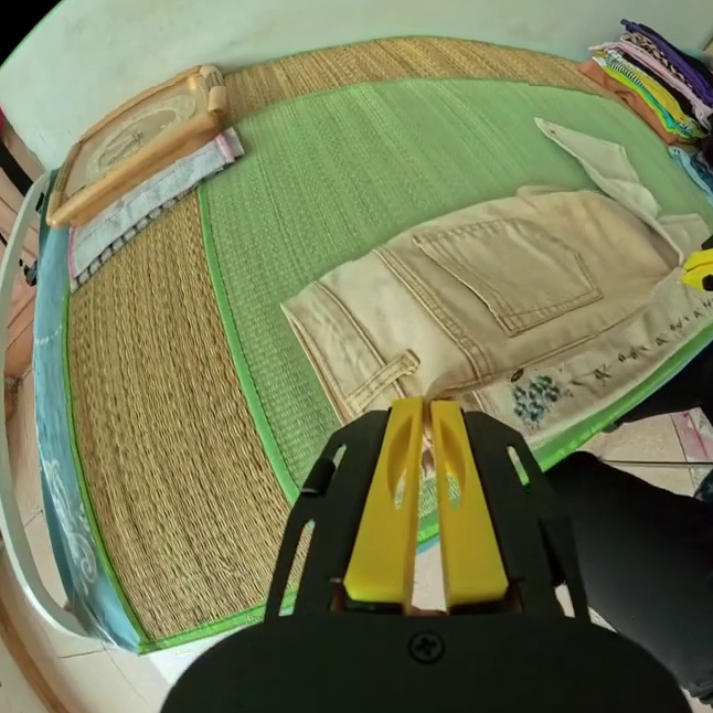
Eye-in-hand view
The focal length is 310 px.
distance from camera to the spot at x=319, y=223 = 0.56 metres
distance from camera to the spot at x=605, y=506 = 0.32 metres
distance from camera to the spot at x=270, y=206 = 0.58 metres
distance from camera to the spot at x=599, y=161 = 0.62 metres
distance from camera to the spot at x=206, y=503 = 0.43 metres
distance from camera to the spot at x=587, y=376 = 0.43 metres
